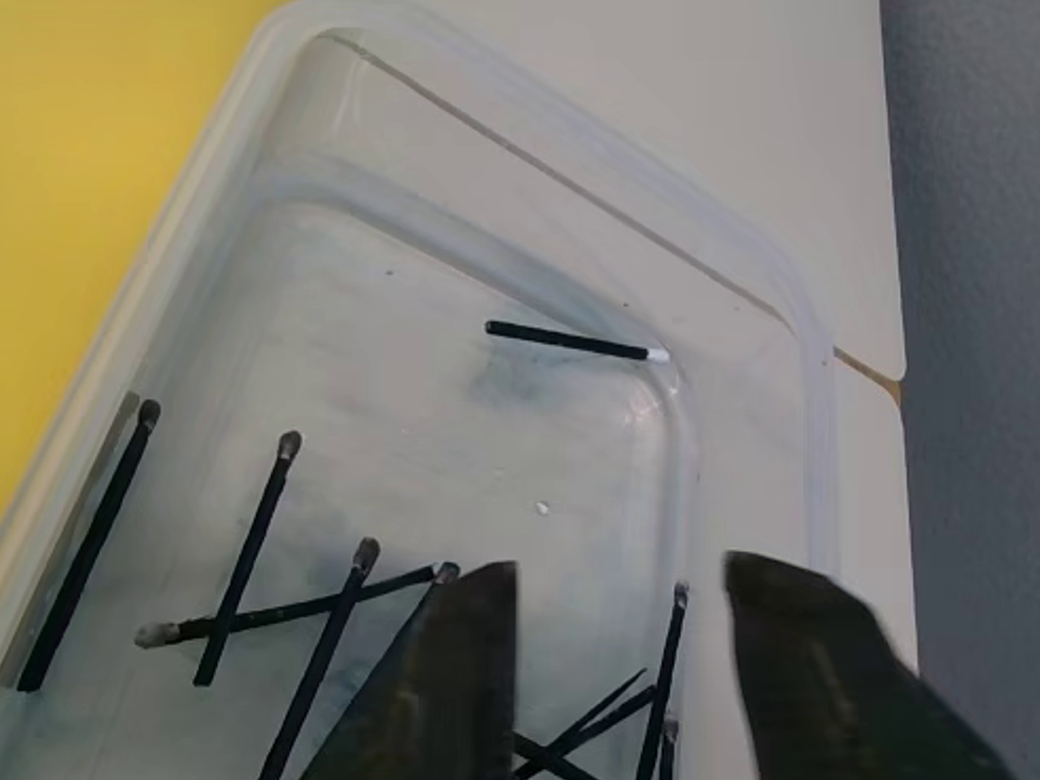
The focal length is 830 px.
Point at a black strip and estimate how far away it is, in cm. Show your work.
Location: (58, 618)
Endpoints: (25, 692), (155, 401)
Size in pixels = √((155 - 25)² + (692 - 401)²) = 319 px
Real size ≈ 5.9 cm
Distance from the camera = focal length · real size / size in pixels = 830 · 5.9 / 319 = 15.4 cm
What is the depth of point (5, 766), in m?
0.133
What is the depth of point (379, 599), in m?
0.178
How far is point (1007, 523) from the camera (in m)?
0.379
